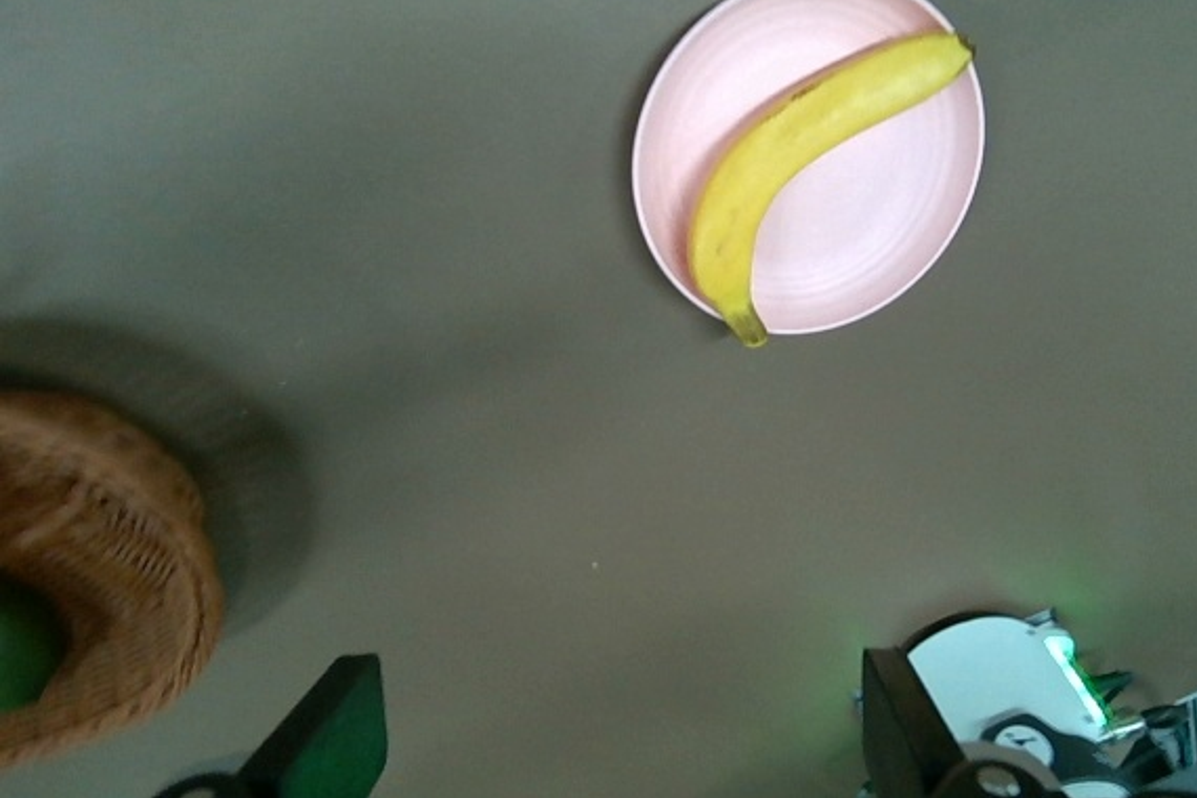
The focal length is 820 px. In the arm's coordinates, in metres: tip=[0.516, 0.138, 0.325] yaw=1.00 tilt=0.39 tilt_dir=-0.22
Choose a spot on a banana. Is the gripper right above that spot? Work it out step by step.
Banana: pixel (866, 89)
Going straight down, the gripper lands at: (567, 204)
Gap right in the image: about 0.151 m
Gap up in the image: about 0.063 m
Image right, in the arm's axes = (cos(yaw), sin(yaw)) = (cos(1.00), sin(1.00)) = (0.540, 0.841)
Image up, in the arm's axes = (-sin(yaw), cos(yaw)) = (-0.841, 0.540)
Move = gap right * image right + gap up * image up = 0.151 * (0.540, 0.841) + 0.063 * (-0.841, 0.540) = (0.029, 0.161) m
Target = tip + move = (0.516, 0.138) + (0.029, 0.161) = (0.545, 0.299) m
Distance to move = sqrt(0.029^2 + 0.161^2) = 0.164 m
Lined up (within 0.02 m)? 0.164 >= 0.02, so no
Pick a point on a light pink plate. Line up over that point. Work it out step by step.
Light pink plate: pixel (862, 225)
Going straight down, the gripper lands at: (567, 204)
Gap right in the image: about 0.170 m
Gap up in the image: about -0.020 m
Image right, in the arm's axes = (cos(yaw), sin(yaw)) = (cos(1.00), sin(1.00)) = (0.540, 0.841)
Image up, in the arm's axes = (-sin(yaw), cos(yaw)) = (-0.841, 0.540)
Move = gap right * image right + gap up * image up = 0.170 * (0.540, 0.841) + (-0.020) * (-0.841, 0.540) = (0.109, 0.132) m
Target = tip + move = (0.516, 0.138) + (0.109, 0.132) = (0.625, 0.270) m
Distance to move = sqrt(0.109^2 + 0.132^2) = 0.171 m
Lined up already (within 0.02 m)? 0.171 >= 0.02, so no
